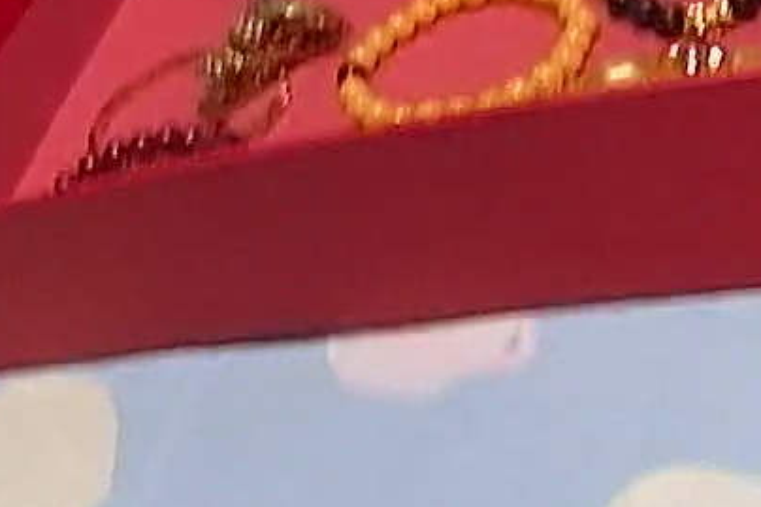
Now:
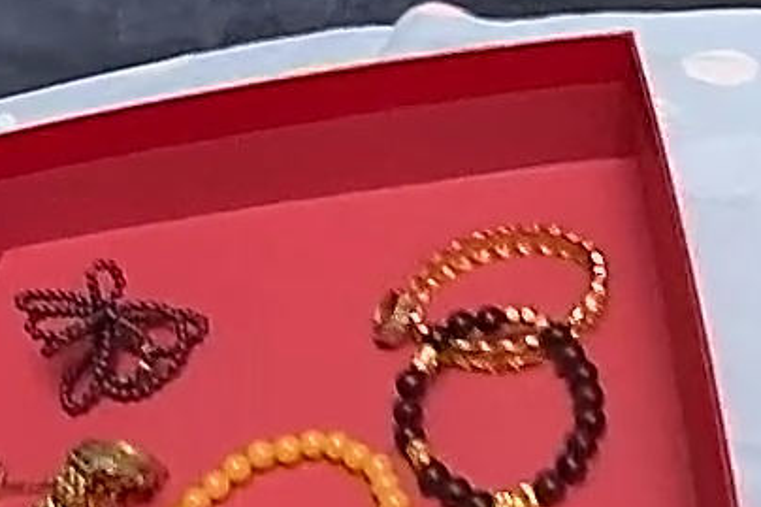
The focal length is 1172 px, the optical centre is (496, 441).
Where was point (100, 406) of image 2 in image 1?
out of view
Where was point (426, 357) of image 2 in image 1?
out of view
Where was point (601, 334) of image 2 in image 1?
out of view
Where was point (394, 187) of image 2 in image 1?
out of view
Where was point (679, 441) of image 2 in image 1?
out of view
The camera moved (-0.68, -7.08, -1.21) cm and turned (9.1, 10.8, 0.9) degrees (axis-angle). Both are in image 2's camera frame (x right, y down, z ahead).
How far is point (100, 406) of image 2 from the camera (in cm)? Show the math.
Same point in image 1: out of view, so can't triangulate
Depth ≈ 33.6 cm
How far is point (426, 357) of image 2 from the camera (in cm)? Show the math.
Same point in image 1: out of view, so can't triangulate
Depth ≈ 30.9 cm
